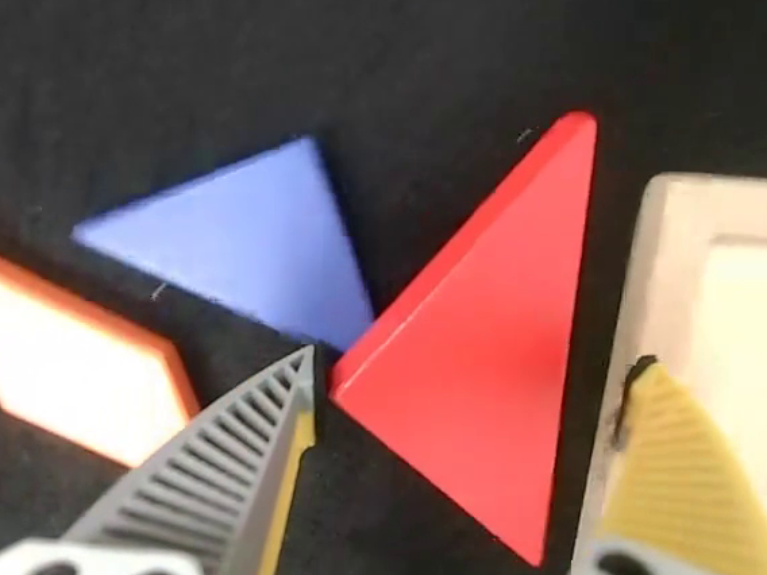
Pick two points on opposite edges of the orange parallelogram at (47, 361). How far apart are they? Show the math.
Real span: about 2.7 cm
Edge pixels: (20, 418), (79, 298)
Apparent span = sqrt((79 - 20)^2 + (418 - 298)^2) = 134 px
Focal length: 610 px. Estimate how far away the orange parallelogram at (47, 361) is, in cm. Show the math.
Depth = focal length * real span / apparent span = 610 * 2.7 / 134 = 12.3 cm
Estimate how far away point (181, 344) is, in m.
0.128
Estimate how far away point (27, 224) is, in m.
0.122
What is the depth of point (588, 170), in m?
0.110
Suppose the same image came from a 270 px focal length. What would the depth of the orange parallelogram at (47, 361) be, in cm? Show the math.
Depth = focal length * real span / apparent span = 270 * 2.7 / 134 = 5.4 cm
